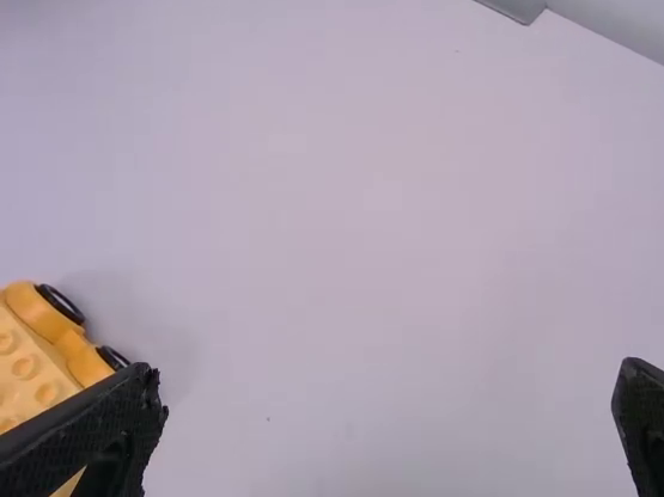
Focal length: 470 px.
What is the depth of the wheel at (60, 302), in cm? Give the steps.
Physical size ≈ 2.7 cm
Edges: (39, 284), (84, 322)
Apparent size = √((84 − 39)² + (322 − 284)²) = 59 px
Distance = focal length × physical size ÷ apparent size = 470 × 2.7 ÷ 59 = 21.5 cm
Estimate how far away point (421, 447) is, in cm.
21.3
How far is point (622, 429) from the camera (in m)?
0.092
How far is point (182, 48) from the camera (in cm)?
33.3
